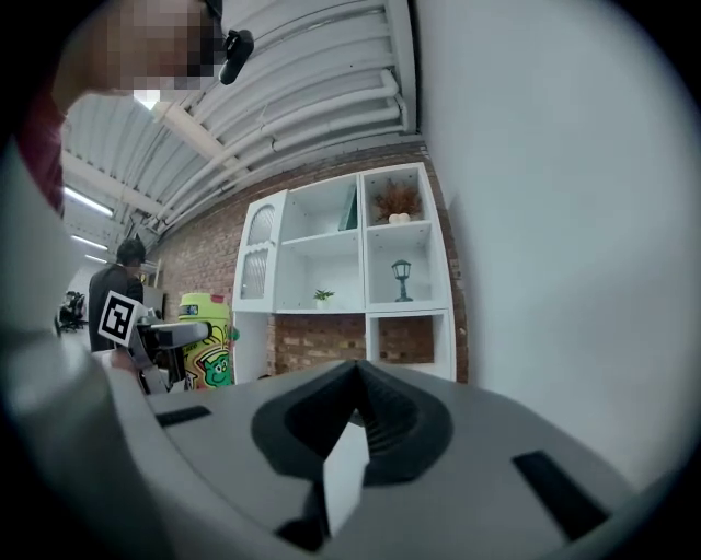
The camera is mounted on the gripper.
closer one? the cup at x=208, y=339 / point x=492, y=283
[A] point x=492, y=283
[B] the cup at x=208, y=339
B

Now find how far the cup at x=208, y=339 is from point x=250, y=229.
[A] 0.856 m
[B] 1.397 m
A

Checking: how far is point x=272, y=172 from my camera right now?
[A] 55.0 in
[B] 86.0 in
A

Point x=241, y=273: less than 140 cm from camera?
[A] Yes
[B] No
A

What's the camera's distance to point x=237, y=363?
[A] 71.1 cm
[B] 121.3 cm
A

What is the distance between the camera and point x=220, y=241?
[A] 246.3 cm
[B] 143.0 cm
B

